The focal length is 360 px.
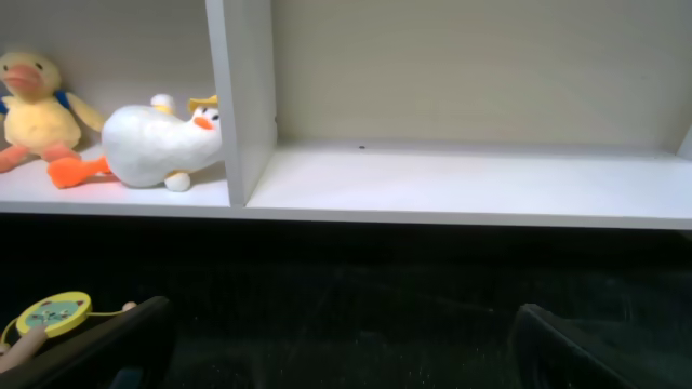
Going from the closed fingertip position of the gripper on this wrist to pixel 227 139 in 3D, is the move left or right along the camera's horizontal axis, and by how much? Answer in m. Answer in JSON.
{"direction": "left", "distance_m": 0.096}

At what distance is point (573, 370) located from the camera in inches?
2.86

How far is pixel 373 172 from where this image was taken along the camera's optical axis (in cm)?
39.3

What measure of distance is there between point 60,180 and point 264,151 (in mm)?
191

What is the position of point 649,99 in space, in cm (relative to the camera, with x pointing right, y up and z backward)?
(40.1, 12.9, -46.2)

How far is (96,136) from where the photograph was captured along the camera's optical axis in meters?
0.437

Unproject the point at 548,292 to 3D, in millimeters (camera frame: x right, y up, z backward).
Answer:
(203, -94, -349)

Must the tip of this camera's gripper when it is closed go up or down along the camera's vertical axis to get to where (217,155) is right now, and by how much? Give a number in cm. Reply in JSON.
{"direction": "up", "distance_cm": 7.1}

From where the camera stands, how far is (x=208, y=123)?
1.073ft

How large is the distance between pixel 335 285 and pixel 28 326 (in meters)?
0.256

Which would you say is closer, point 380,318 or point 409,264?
point 380,318

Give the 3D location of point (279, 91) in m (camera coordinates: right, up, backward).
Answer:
(-0.083, 0.138, -0.456)

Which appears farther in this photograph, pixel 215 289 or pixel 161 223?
pixel 161 223

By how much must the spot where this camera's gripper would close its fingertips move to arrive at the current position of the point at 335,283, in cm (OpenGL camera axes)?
(-0.9, -5.6, -26.0)

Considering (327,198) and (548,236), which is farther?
(548,236)

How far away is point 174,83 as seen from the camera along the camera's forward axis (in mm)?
434

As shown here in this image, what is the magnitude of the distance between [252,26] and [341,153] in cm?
17.4

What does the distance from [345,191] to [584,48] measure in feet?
1.169

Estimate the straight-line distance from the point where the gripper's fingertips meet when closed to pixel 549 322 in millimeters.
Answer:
52

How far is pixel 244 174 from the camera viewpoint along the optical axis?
0.314 meters

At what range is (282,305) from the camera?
33.2 centimetres

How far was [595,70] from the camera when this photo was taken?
0.446m

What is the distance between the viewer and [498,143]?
49.0cm

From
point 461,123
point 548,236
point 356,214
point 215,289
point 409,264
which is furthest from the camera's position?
point 461,123

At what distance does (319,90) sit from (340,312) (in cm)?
27.9

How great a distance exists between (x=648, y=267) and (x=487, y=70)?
287 mm

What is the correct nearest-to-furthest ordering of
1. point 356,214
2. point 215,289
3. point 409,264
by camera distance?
1. point 356,214
2. point 215,289
3. point 409,264
